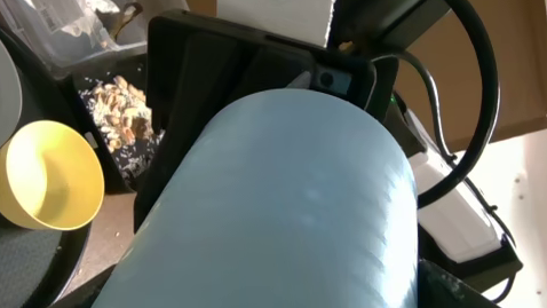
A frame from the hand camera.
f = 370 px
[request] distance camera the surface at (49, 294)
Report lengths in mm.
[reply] Somewhere near 384 millimetres.
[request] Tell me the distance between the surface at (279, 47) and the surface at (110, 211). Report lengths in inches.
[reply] Straight line: 18.1 inches.
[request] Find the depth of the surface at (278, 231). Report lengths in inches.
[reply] Roughly 2.9 inches from the viewpoint.
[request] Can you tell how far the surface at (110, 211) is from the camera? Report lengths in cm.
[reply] I'd say 51.9 centimetres.
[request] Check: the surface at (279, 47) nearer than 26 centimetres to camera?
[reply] yes
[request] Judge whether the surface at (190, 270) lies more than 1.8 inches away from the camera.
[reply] yes
